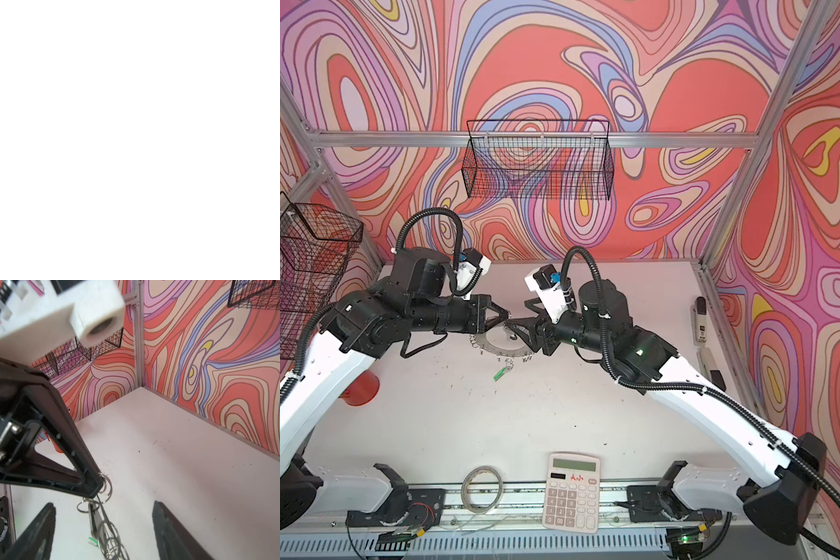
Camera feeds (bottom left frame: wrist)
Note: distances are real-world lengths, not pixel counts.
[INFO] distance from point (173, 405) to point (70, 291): 27 inches
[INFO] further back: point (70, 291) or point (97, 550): Point (97, 550)
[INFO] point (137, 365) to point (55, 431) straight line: 32 inches
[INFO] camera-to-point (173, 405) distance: 30 inches
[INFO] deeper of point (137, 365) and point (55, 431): Point (137, 365)
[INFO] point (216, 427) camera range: 26 inches
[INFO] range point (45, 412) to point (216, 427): 26 inches
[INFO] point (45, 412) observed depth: 3 inches
